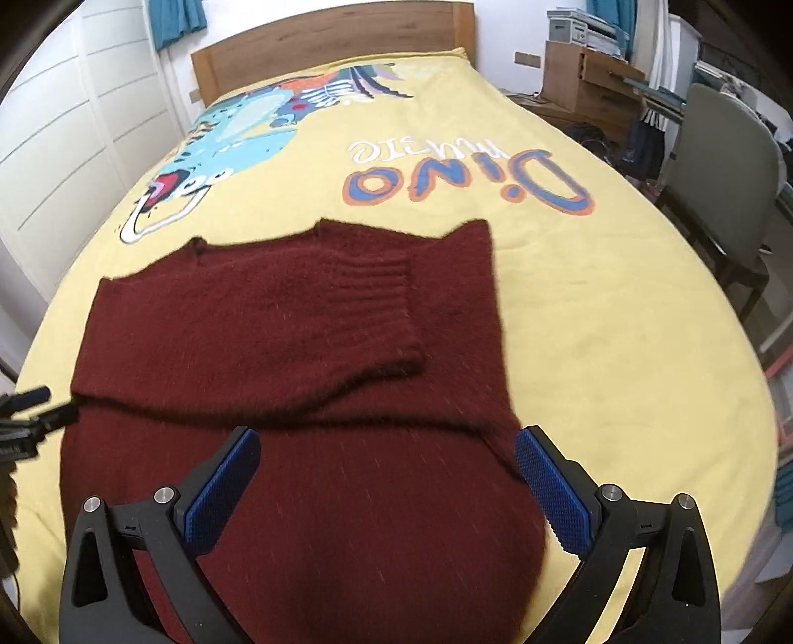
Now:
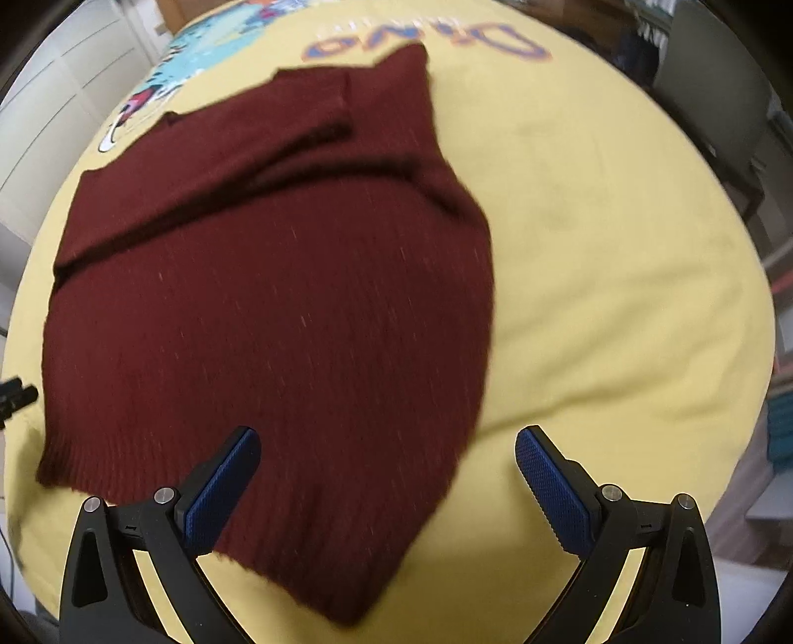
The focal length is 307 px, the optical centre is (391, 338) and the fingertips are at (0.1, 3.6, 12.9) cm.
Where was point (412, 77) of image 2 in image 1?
[479, 277]
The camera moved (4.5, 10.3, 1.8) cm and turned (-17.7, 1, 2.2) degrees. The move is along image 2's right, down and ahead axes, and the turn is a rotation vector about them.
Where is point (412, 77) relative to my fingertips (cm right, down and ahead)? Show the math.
Match in image 1: (479, 277)
Lens distortion: too large to triangulate
Estimated depth ≈ 18.8 cm
Right of the camera ≈ 1.8 cm
Down from the camera ≈ -22.0 cm
From the fingertips = (right, down, depth) - fingertips = (1.8, -22.0, 18.8) - (0.1, 3.6, 12.9) = (1.7, -25.6, 5.9) cm
Between the fingers? no
